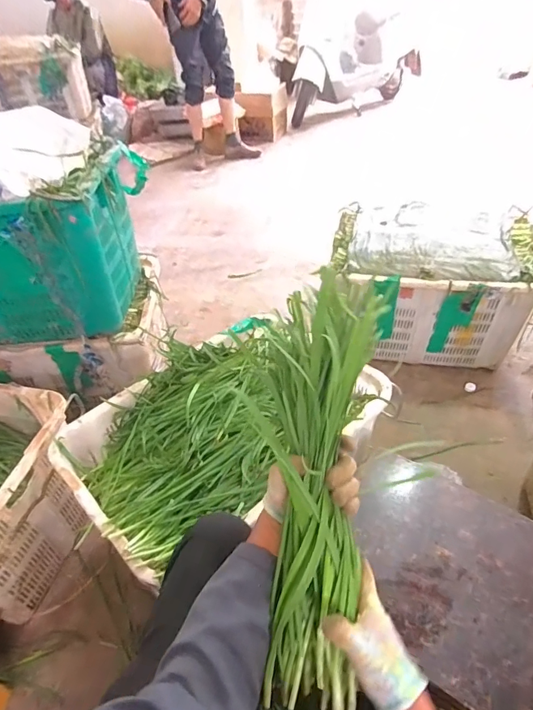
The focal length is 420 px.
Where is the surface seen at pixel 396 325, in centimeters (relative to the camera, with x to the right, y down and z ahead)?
(43.2, -8.7, 142.6)

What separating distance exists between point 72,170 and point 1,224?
0.221 m

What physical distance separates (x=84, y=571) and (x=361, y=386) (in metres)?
0.858

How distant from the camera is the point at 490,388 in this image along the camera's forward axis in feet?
4.651

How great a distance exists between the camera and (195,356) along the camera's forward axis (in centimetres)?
110.5

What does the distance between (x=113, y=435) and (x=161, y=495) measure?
29.6cm

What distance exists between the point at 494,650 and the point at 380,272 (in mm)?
1015

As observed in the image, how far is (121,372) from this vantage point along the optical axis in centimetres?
127.8

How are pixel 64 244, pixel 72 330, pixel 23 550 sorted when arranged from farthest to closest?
pixel 72 330, pixel 64 244, pixel 23 550

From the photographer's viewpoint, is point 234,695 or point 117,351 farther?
point 117,351

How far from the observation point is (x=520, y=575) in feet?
2.326

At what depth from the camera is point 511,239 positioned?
1.383 m

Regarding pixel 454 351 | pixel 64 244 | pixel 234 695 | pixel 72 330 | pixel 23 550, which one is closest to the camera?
pixel 234 695

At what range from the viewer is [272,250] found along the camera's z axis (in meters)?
2.333

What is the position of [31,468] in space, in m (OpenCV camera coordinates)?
(-0.508, 0.251, 0.887)

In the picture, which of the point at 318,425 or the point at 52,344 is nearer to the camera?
the point at 318,425

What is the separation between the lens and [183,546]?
0.553m

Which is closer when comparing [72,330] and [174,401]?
[174,401]

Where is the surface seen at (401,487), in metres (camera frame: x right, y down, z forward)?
(0.280, 0.278, 0.836)

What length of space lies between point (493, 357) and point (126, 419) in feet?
3.934

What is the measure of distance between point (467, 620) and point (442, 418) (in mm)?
861

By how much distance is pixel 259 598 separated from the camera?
0.430 m

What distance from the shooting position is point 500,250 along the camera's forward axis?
4.327ft
